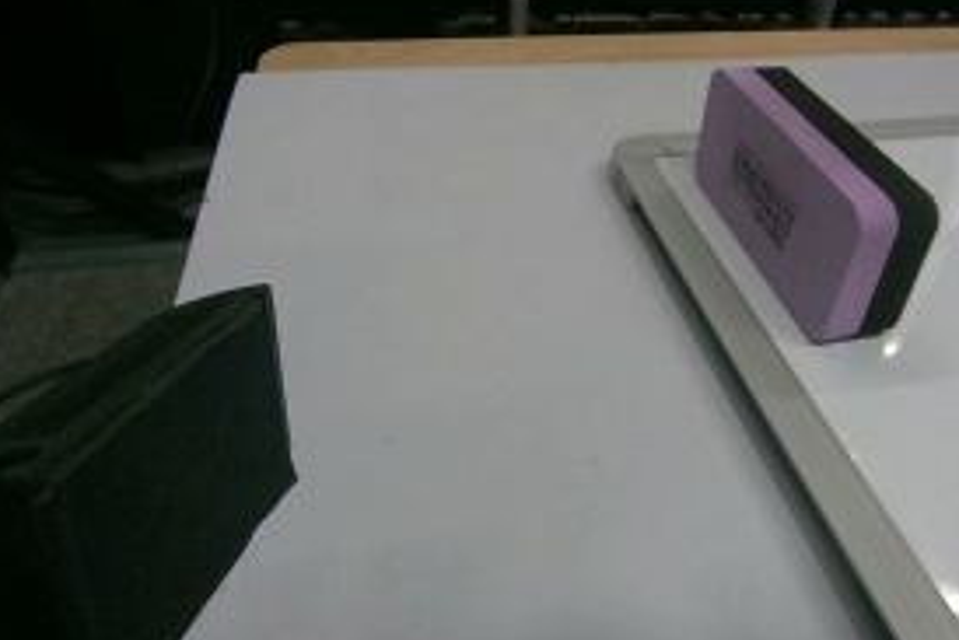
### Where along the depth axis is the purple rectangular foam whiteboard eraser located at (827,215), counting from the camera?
In camera coordinates, the purple rectangular foam whiteboard eraser located at (827,215) has a depth of 226 millimetres.

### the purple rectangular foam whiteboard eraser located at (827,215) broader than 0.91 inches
yes

